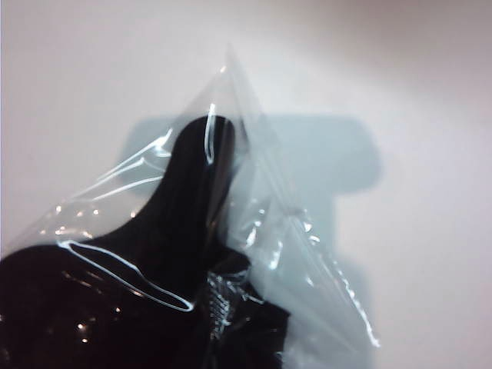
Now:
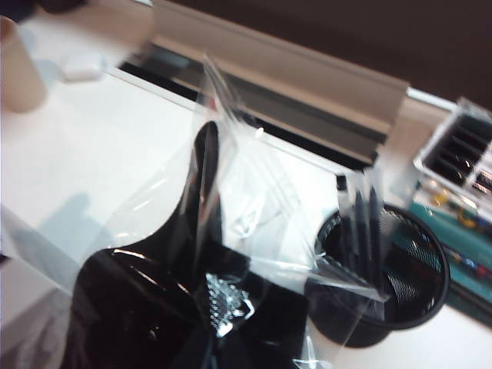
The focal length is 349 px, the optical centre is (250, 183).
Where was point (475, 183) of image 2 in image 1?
out of view
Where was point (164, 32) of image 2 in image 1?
out of view
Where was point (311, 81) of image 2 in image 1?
out of view
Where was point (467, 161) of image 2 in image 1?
out of view
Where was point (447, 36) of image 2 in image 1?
out of view
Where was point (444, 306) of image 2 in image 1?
out of view
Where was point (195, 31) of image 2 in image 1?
out of view
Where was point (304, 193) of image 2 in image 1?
out of view
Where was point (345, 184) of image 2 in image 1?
out of view
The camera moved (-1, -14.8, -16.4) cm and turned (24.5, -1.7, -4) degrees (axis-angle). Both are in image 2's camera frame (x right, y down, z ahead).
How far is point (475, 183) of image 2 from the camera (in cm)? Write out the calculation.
Same point in image 1: out of view, so can't triangulate
Depth ≈ 30.2 cm
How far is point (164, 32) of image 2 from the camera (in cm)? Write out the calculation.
Same point in image 1: out of view, so can't triangulate
Depth ≈ 52.0 cm
